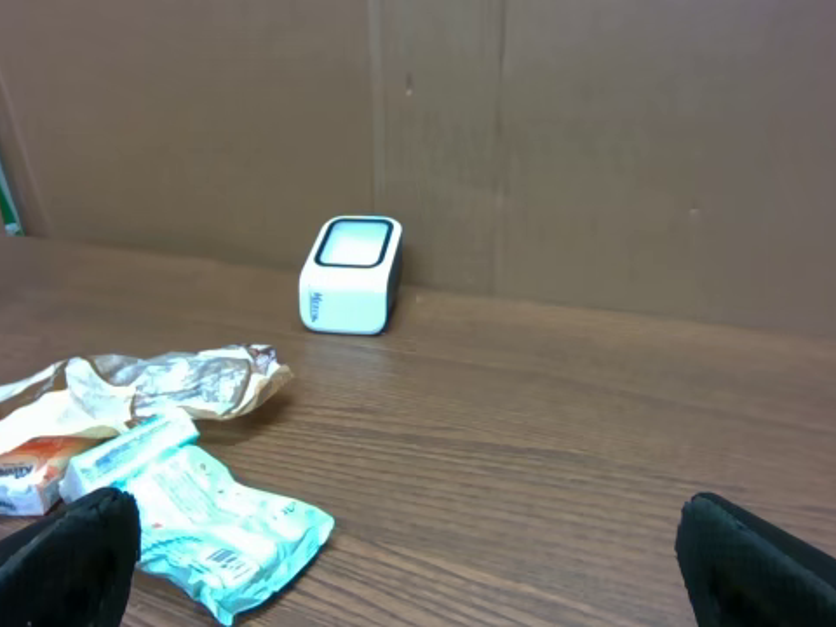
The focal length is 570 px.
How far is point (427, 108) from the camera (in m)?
0.596
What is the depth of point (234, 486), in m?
0.332
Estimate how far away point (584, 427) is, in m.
0.423
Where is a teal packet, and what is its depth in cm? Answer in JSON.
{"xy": [232, 537], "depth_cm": 29.7}
